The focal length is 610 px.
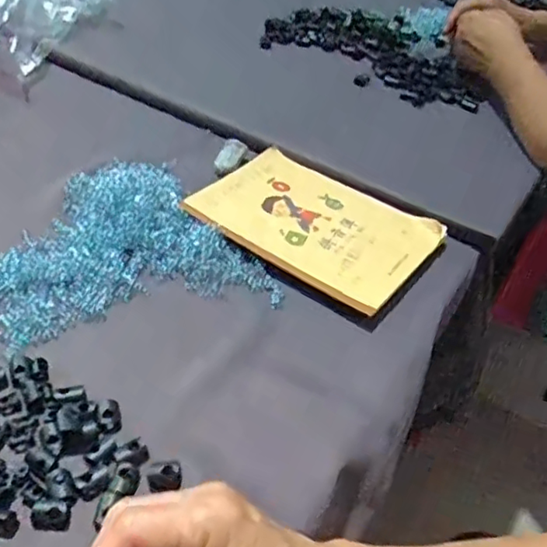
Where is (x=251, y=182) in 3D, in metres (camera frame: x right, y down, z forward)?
(-0.021, -0.089, 0.602)

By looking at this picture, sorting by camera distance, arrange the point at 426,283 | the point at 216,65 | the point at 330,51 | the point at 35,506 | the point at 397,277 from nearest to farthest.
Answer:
the point at 35,506
the point at 397,277
the point at 426,283
the point at 330,51
the point at 216,65

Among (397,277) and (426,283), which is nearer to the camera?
(397,277)

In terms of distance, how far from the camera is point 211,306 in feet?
1.664

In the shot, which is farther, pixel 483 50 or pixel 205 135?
pixel 483 50

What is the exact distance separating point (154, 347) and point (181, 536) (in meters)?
0.227

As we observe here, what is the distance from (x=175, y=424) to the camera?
47.7cm

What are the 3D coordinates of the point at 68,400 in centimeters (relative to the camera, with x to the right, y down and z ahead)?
(-13.7, 8.5, 41.3)

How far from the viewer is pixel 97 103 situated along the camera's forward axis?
0.755 m

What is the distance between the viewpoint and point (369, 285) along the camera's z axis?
508 millimetres

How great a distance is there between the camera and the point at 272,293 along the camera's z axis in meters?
0.513

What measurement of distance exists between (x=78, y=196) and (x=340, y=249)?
24.8cm

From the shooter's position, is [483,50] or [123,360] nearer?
[123,360]

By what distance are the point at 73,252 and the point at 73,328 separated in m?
0.072

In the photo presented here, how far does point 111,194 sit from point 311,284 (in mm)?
196

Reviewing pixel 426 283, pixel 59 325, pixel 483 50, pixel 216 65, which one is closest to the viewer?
pixel 59 325

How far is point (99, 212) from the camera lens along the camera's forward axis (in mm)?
542

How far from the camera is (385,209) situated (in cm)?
59.1

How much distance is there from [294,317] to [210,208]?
0.140 meters

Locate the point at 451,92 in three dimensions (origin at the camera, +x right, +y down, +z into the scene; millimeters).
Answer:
(228, -232, 783)

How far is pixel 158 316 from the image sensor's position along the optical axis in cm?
49.5

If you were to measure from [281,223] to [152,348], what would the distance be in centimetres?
17.1

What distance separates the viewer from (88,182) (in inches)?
23.33
